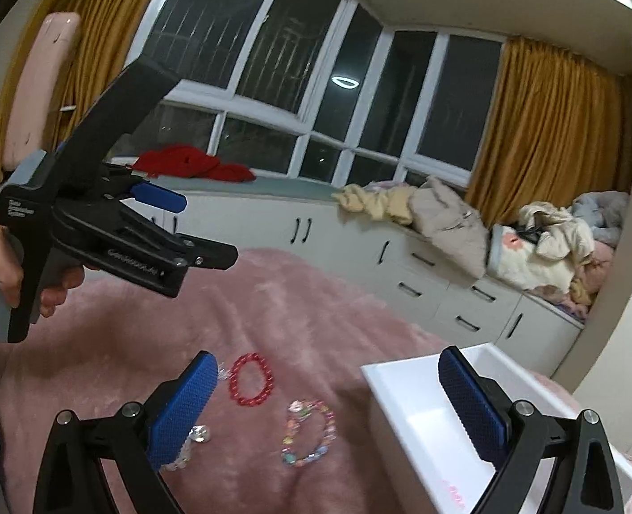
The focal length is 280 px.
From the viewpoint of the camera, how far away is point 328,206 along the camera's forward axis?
144.7 centimetres

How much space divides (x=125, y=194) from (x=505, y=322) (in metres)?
1.379

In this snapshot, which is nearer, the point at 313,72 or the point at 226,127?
the point at 226,127

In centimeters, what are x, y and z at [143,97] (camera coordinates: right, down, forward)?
(-8.4, -7.8, 9.6)

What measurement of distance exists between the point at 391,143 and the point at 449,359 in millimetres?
2232

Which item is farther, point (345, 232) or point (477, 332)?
point (345, 232)

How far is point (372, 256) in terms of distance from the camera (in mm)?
1507

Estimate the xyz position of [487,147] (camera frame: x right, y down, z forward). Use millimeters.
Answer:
(1094, -727, 1422)

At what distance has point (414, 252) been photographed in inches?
52.32

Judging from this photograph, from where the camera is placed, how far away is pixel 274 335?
1.190ft

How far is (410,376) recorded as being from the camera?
0.275m

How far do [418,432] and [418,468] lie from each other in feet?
0.512

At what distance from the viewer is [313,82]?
5.600ft

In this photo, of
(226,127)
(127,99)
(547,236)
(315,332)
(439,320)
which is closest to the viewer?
(127,99)

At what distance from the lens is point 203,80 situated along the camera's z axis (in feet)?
3.910

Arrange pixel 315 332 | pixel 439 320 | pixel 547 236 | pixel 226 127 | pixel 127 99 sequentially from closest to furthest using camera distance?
pixel 127 99
pixel 315 332
pixel 547 236
pixel 439 320
pixel 226 127

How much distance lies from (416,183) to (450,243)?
93.4cm

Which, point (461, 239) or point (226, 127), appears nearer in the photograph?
point (461, 239)

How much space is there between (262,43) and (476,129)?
4.998ft

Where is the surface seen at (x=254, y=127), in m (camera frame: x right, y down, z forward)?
(-0.404, -0.838, 1.605)

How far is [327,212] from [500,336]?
3.599 feet

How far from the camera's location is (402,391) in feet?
0.913

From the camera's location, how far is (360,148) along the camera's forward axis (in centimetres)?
222.0
